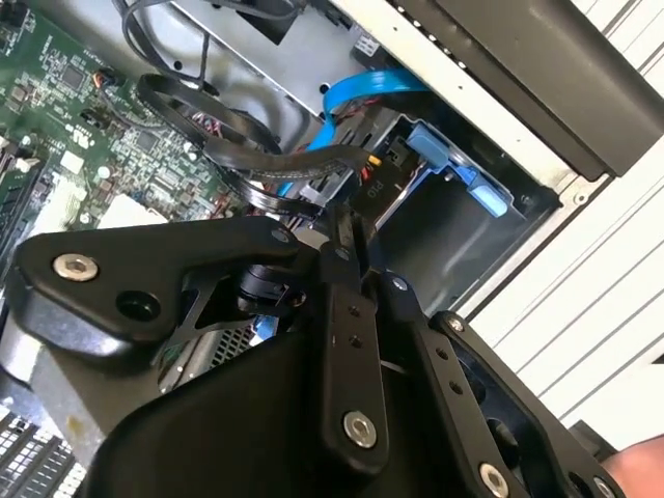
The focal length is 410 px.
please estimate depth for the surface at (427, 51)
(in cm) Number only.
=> 13.0
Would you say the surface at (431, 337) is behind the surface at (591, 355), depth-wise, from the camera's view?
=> no
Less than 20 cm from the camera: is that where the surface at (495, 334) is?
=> no
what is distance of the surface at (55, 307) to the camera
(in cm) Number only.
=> 6.4
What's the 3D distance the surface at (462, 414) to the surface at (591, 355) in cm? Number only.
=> 37.6
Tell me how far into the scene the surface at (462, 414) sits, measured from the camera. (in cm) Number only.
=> 7.7
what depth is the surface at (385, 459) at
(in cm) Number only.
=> 6.3
